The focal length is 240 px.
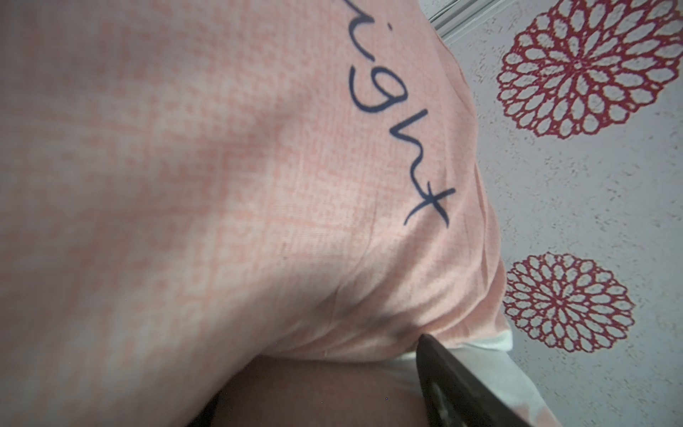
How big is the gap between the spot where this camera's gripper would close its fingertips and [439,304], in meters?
0.04

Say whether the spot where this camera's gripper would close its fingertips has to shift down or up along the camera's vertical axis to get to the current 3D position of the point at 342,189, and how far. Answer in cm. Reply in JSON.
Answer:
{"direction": "up", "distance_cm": 5.7}

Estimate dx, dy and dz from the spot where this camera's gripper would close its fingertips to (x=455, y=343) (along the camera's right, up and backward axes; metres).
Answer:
(0.055, -0.005, -0.011)

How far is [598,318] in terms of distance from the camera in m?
0.39

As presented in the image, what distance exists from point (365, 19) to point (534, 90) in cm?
50.0

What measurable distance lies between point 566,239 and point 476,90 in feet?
0.99

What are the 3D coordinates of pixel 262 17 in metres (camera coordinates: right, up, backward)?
(-0.017, 0.044, -0.058)

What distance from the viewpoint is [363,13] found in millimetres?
80

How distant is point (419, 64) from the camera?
0.10 meters

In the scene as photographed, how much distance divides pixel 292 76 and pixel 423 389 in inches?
4.04

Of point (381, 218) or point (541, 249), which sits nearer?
point (381, 218)

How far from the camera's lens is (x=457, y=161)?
11.0 centimetres

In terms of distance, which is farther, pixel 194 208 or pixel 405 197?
pixel 405 197

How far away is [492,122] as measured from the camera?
0.46 meters

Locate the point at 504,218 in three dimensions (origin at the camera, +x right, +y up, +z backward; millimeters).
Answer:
(338, -13, -471)

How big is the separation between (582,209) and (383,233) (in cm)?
50.5

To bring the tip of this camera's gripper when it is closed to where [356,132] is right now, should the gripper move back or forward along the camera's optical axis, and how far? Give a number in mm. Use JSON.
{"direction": "back", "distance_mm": 21}

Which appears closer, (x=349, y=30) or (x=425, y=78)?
(x=349, y=30)

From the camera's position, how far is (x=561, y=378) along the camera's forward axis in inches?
16.95

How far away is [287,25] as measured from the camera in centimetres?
6.2

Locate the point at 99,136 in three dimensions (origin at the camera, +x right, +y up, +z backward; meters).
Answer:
(-0.041, 0.013, -0.042)

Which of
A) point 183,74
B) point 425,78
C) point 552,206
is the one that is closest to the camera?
point 183,74

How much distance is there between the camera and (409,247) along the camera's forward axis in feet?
0.29

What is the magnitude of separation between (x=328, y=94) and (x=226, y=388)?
0.08 m

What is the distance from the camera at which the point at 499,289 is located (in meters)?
0.13

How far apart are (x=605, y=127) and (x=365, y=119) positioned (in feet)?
1.69

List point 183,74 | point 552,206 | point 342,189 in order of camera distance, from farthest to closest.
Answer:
1. point 552,206
2. point 342,189
3. point 183,74
